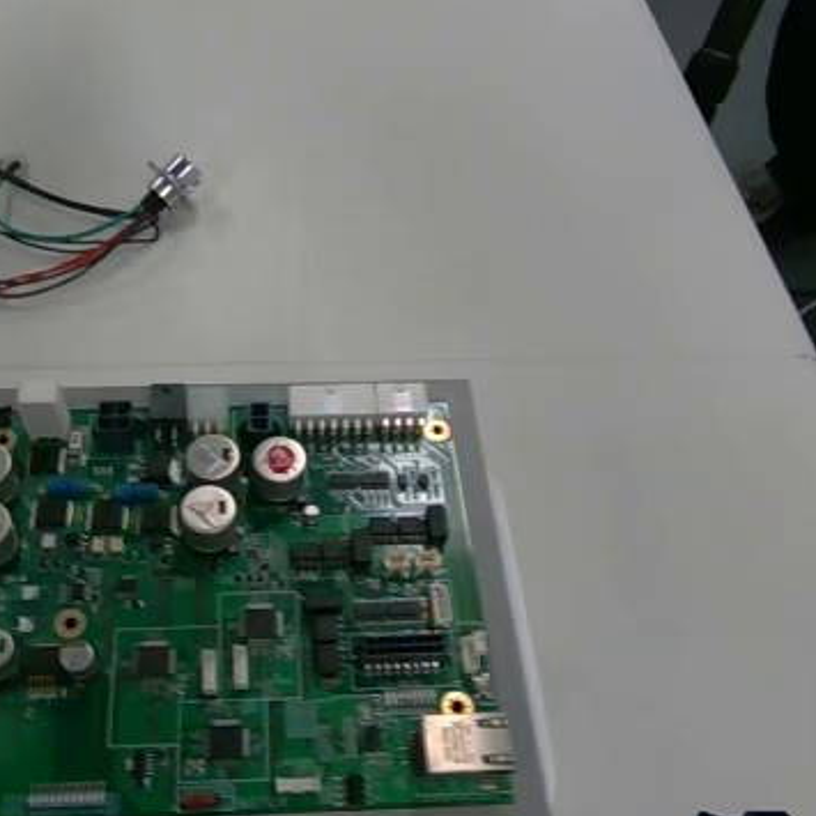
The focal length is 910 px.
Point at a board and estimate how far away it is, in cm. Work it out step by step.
Position in the image: (352, 635)
Edges: (195, 418), (212, 815)
Apparent size = √((212 − 195)² + (815 − 418)²) = 397 px
Actual size ≈ 12.8 cm
Distance = focal length × actual size / apparent size = 910 × 12.8 / 397 = 29.3 cm
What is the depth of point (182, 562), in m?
0.295
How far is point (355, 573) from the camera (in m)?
0.292
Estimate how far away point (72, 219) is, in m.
0.586
